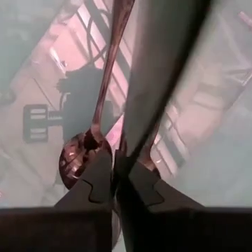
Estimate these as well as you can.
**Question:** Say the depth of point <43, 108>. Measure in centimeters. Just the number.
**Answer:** 16.9

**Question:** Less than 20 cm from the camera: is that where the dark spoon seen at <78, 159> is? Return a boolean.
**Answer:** True

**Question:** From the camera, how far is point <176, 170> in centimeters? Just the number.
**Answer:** 20.0

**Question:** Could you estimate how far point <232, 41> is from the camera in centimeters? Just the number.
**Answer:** 19.0

